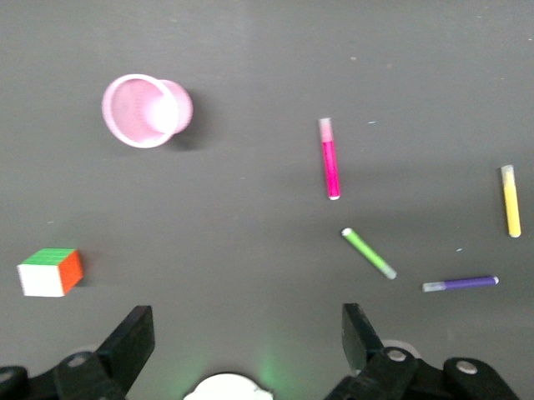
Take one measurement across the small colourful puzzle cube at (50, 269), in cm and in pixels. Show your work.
Physical size ≈ 8.4 cm
Edge pixels: (50, 248), (50, 297)
Size in pixels = 297 - 248 = 49 px
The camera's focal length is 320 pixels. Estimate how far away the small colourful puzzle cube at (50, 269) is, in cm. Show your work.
Depth = focal length × physical size / size in pixels = 320 × 8.4 / 49 = 54.9 cm
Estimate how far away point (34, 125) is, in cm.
50.3
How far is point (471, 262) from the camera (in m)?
0.583
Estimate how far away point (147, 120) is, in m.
0.496
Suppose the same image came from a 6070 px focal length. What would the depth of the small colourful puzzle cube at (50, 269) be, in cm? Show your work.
Depth = focal length × physical size / size in pixels = 6070 × 8.4 / 49 = 1040.6 cm
